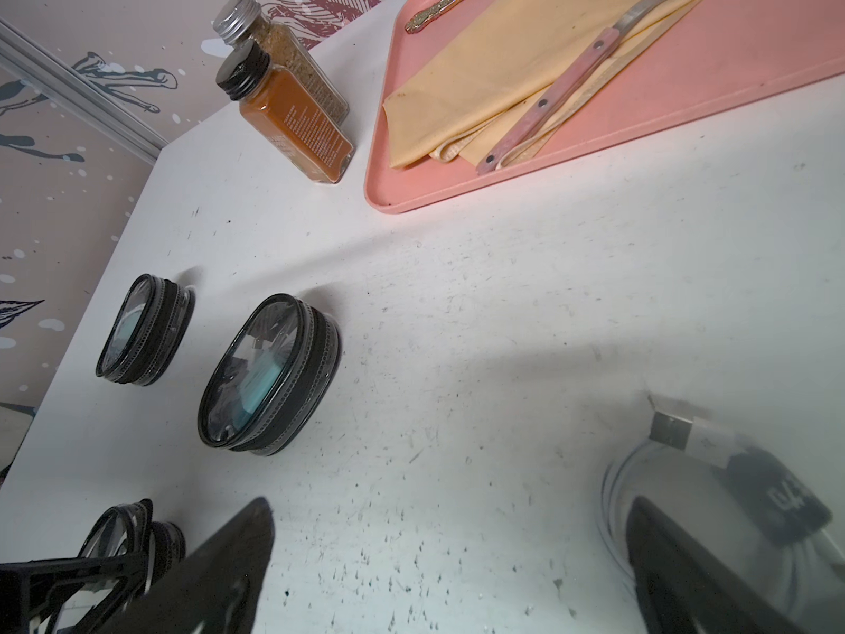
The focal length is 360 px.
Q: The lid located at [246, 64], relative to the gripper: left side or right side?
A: left
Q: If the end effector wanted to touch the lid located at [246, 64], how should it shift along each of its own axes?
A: 14.9 cm left, 12.3 cm up and 24.0 cm forward
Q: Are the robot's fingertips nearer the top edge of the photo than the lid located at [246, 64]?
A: no
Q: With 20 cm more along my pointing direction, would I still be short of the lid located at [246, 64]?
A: yes
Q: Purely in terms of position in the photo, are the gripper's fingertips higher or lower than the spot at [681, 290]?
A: lower
